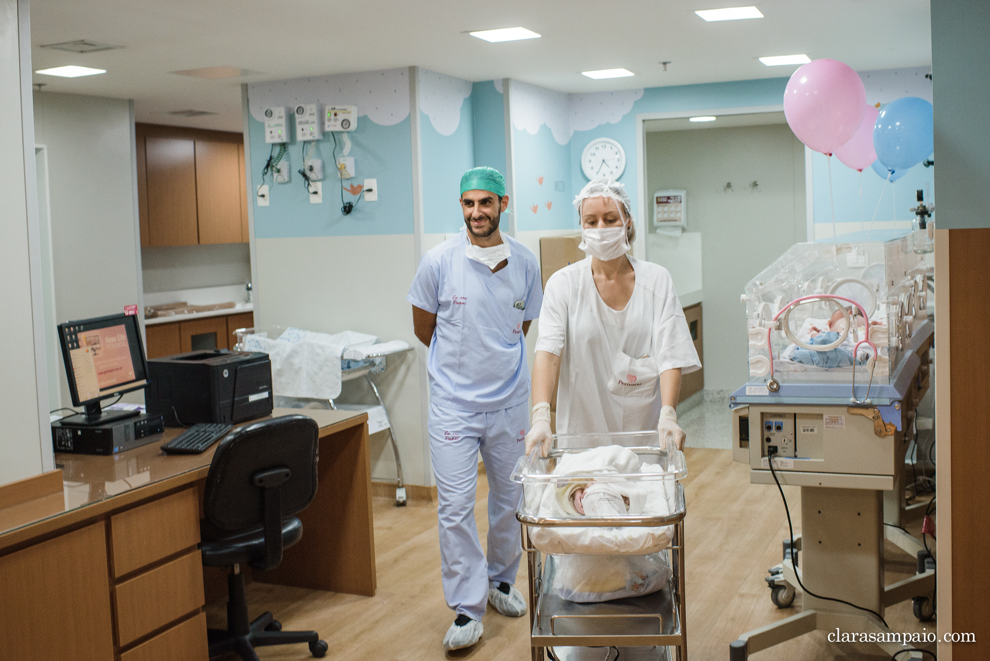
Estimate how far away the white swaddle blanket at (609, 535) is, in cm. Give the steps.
Opposite edges: (525, 508), (675, 508)
Actual size ~ 29.4 cm
Size in the image = 675 - 525 = 150 px
Focal length ~ 880 px
Distance = focal length * actual size / size in the image = 880 * 29.4 / 150 = 172.5 cm
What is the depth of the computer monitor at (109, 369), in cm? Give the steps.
Opposite edges: (103, 316), (103, 422)
Actual size ~ 35.2 cm
Size in the image = 422 - 316 = 106 px
Distance = focal length * actual size / size in the image = 880 * 35.2 / 106 = 292.2 cm
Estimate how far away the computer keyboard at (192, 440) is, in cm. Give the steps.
Opposite edges: (160, 448), (232, 426)
Actual size ~ 24.2 cm
Size in the image = sqrt((232 - 160)**2 + (448 - 426)**2) = 75 px
Distance = focal length * actual size / size in the image = 880 * 24.2 / 75 = 283.9 cm
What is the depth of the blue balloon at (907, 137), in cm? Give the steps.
Opposite edges: (903, 97), (903, 169)
Actual size ~ 30.4 cm
Size in the image = 169 - 97 = 72 px
Distance = focal length * actual size / size in the image = 880 * 30.4 / 72 = 371.6 cm
